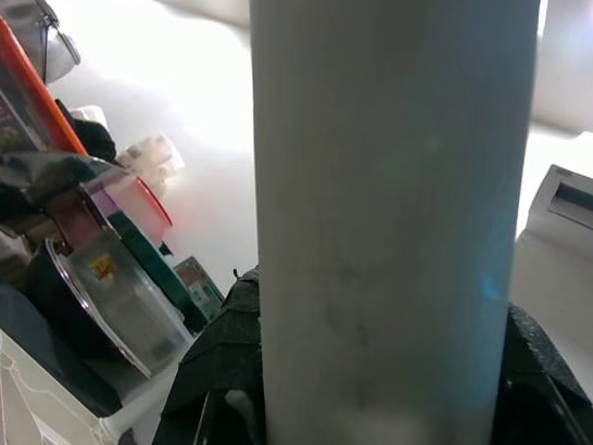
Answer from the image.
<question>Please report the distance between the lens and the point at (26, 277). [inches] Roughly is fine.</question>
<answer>41 inches.</answer>
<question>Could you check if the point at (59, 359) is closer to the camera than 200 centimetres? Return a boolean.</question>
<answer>True</answer>
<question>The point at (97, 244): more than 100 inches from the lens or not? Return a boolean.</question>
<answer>False</answer>
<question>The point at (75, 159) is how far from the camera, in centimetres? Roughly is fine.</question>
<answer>118 centimetres.</answer>
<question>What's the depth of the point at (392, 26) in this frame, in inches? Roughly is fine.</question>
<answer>2 inches.</answer>
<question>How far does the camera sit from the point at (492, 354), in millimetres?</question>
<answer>57 millimetres.</answer>
